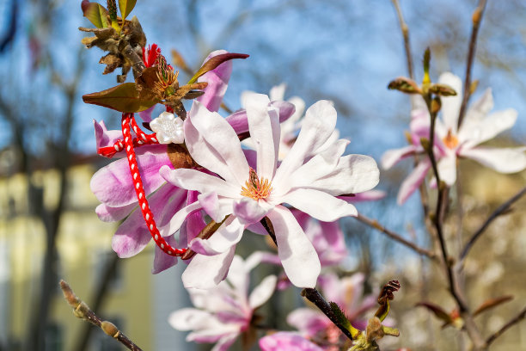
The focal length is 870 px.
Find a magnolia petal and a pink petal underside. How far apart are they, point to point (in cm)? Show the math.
Magnolia petal: at (344, 176), depth: about 34.3 cm
Pink petal underside: at (263, 132), depth: about 35.3 cm
Difference in the image plane: about 3.6 cm
Depth difference = 35.3 - 34.3 = 1.0 cm
Straight-line distance = sqrt(difference in the image plane^2 + depth difference^2) = sqrt(3.6^2 + 1.0^2) = 3.7 cm
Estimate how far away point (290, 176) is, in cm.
35.2
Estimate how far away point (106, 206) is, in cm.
35.8
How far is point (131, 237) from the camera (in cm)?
36.5
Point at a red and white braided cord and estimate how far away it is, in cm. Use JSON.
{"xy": [139, 182], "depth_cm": 35.1}
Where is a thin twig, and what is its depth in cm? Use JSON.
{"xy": [439, 209], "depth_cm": 52.2}
